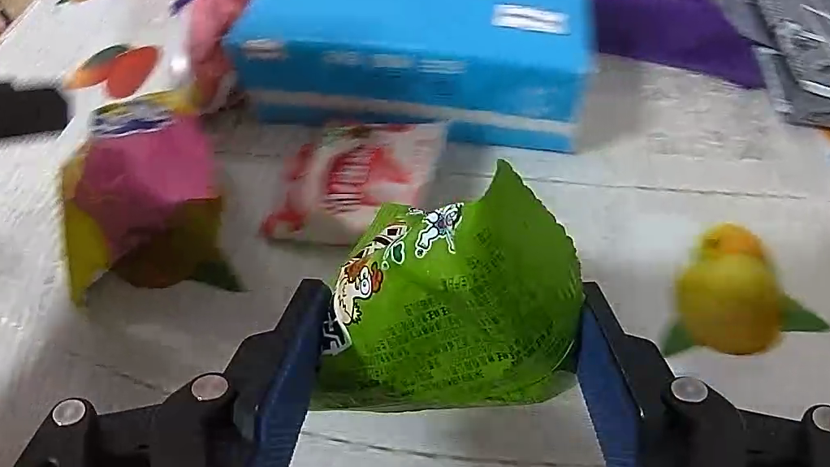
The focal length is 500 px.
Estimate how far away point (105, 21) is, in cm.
32.6
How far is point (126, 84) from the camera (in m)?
0.272
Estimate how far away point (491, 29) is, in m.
0.192
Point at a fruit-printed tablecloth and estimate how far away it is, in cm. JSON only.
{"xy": [804, 179], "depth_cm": 21.0}
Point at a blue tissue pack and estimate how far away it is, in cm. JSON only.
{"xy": [415, 41], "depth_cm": 19.1}
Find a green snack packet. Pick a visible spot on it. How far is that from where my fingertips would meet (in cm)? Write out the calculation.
Where the fingertips would meet: at (452, 301), depth ≈ 12.9 cm
Green snack packet: at (452, 309), depth ≈ 8.8 cm
Forward = object depth − fingertip depth = 8.8 − 12.9 = -4.1 cm
Right of the fingertips ≈ 0.0 cm
Down from the fingertips ≈ -1.0 cm
Straight-line distance = √(forward² + right² + down²) = √((-4.1)² + 0.0² + (-1.0)²) = 4.2 cm
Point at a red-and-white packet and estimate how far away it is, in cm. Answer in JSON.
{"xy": [357, 188], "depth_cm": 19.6}
